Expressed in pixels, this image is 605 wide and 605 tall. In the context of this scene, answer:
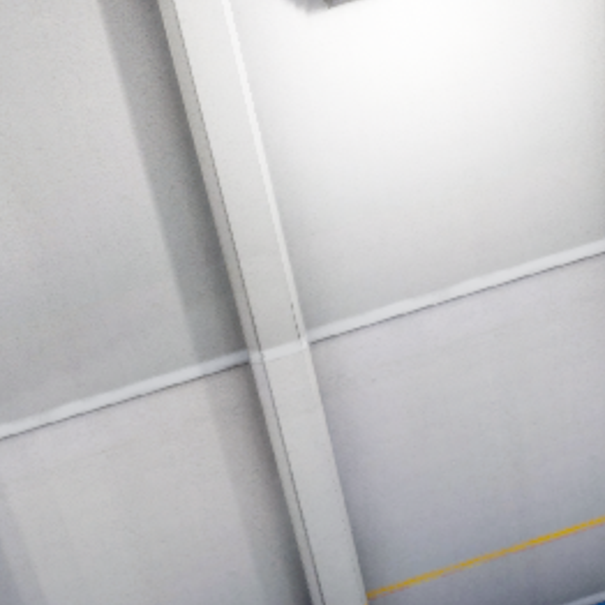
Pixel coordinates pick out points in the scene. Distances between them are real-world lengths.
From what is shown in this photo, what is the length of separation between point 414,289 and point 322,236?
1.10 meters

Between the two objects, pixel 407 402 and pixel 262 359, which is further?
pixel 407 402

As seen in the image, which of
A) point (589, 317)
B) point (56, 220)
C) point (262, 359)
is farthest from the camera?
point (589, 317)

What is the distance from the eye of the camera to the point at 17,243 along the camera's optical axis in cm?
642

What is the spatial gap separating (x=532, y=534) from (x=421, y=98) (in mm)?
4796

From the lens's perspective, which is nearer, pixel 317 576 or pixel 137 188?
pixel 137 188

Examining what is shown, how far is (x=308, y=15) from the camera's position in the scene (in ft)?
22.8

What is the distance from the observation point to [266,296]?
22.9 ft

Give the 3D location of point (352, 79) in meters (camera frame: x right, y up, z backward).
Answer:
(0.36, 1.95, -7.16)

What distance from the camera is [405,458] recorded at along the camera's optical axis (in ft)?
26.0

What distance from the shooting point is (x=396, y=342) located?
7.69 metres

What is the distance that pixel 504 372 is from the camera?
8.11 metres

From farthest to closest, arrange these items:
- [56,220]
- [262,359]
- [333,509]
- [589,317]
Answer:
[589,317] → [333,509] → [262,359] → [56,220]

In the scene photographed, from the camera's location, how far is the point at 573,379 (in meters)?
8.37

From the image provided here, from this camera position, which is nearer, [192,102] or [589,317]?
[192,102]

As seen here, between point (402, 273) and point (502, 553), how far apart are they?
3404mm

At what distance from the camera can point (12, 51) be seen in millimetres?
6204

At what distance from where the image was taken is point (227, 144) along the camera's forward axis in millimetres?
6654

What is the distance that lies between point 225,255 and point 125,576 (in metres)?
3.44

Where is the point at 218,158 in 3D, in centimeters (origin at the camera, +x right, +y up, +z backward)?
(-79, 123, -665)

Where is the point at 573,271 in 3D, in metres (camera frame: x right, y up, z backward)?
(2.60, 0.24, -8.16)

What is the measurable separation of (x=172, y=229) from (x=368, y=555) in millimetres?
4068

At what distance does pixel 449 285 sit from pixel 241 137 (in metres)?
2.58
